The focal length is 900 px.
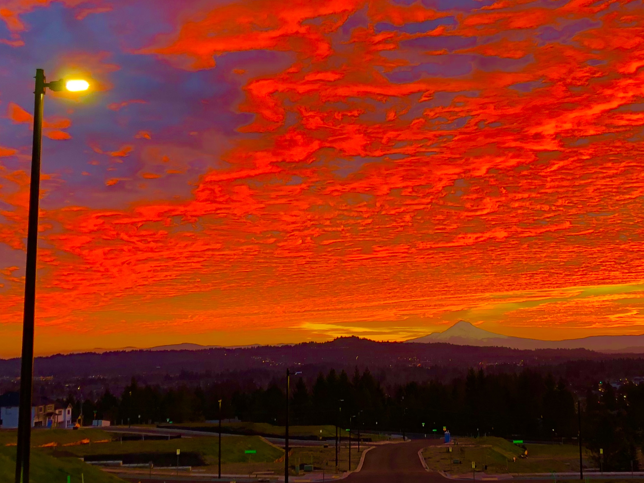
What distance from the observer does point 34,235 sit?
18.0m

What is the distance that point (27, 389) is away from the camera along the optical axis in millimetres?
17123

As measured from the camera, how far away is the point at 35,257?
1822 centimetres

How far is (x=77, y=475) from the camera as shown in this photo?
6932cm

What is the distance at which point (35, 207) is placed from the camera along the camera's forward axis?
18151 millimetres

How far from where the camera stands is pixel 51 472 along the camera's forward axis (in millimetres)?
68254
